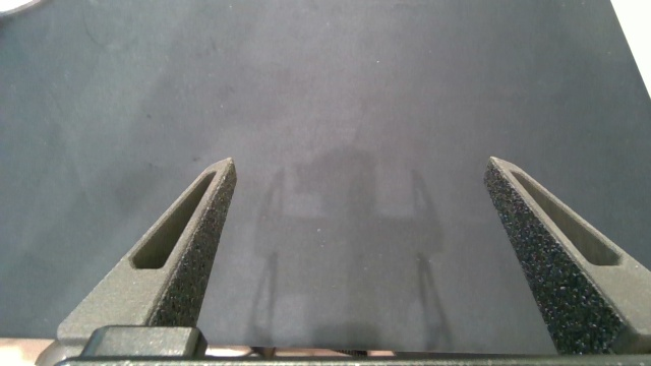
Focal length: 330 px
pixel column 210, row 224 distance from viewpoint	3.9 inches
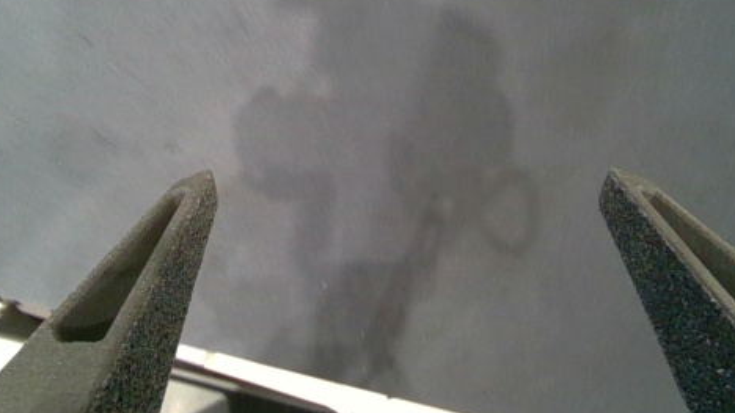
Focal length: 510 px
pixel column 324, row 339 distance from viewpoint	12.1 inches
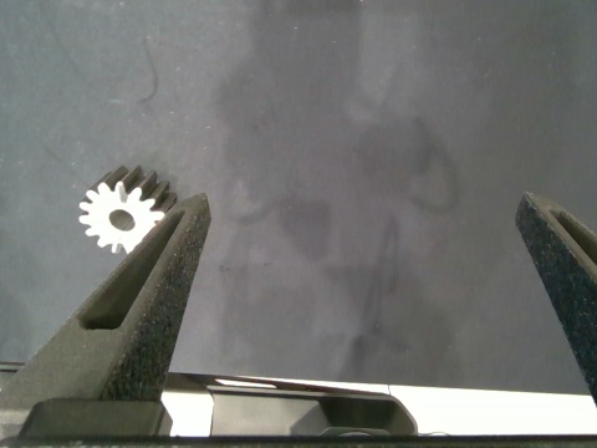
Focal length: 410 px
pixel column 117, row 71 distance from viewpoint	9.6 inches
